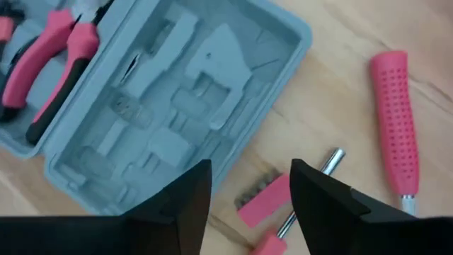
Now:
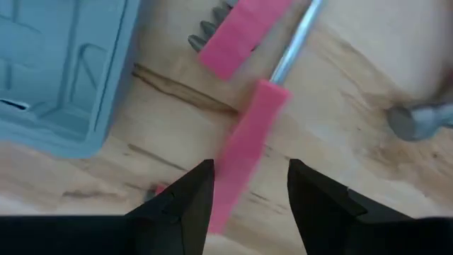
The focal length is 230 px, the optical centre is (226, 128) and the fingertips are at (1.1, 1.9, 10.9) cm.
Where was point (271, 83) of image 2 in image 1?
[277, 237]
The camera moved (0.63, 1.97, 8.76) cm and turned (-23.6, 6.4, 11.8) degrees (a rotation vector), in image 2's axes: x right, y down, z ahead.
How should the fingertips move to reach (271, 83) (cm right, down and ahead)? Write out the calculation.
Match in image 1: (277, 237)
Lens distortion: small
Without the rotation = (277, 237) rotated by (23.6, -6.4, -11.8) degrees = (257, 126)
Disparity in y = 126 - 83 = 43 px
Pixels from centre = 126 - 128 = -2 px
Depth = (focal length * move down - pixels from centre * move ahead) / disparity = (230 * 1.97 - (-2) * 8.76) / 43 = (453.1 - (-17.52)) / 43 = 470.62 / 43 = 10.9 cm
Right of the camera = (x - centre x) * depth / focal length = (271 - 226) * 10.9 / 230 = 2.1 cm
Down from the camera = (y - centre y) * depth / focal length = (83 - 128) * 10.9 / 230 = -2.1 cm
Offset = (right, down, depth) - fingertips = (2.1, -2.1, 10.9) - (1.1, 1.9, 10.9) = (1.0, -4.0, 0.0) cm
Would closing now pinch that exact spot? no
